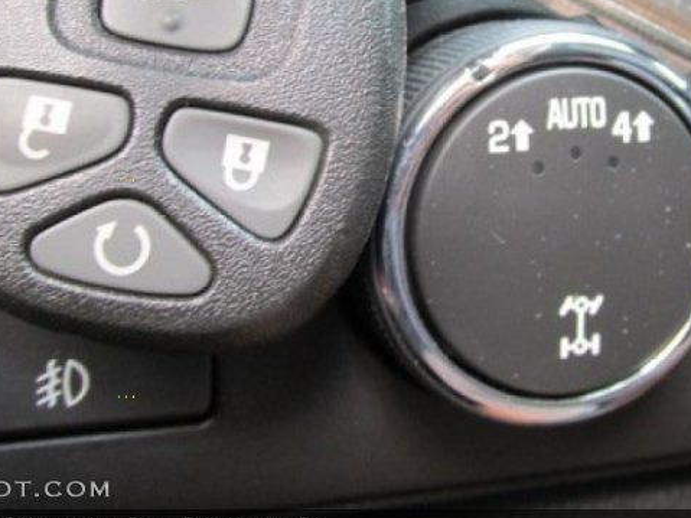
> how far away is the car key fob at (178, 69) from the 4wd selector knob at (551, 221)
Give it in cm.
~4.5 centimeters
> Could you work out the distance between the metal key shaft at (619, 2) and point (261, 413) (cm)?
~6.3 centimeters
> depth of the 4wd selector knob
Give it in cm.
~19.4 centimeters
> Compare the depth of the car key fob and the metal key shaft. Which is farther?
the metal key shaft
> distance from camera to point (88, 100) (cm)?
~17.8 centimeters
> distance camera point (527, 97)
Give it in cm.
~19.4 centimeters
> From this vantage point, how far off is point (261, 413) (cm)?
~19.8 centimeters
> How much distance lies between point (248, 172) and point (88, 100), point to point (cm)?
~1.8 centimeters
